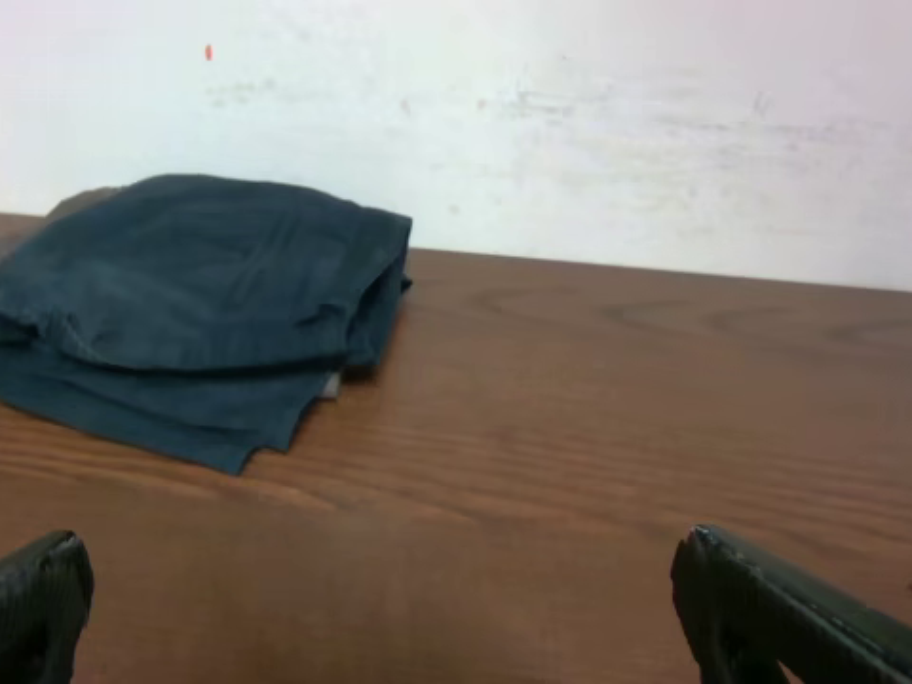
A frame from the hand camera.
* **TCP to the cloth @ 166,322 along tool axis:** 26 centimetres
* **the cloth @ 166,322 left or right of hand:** left
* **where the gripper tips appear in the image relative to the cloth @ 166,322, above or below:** below
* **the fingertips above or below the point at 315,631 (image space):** above
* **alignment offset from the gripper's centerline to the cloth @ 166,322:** left by 13 centimetres, down by 8 centimetres
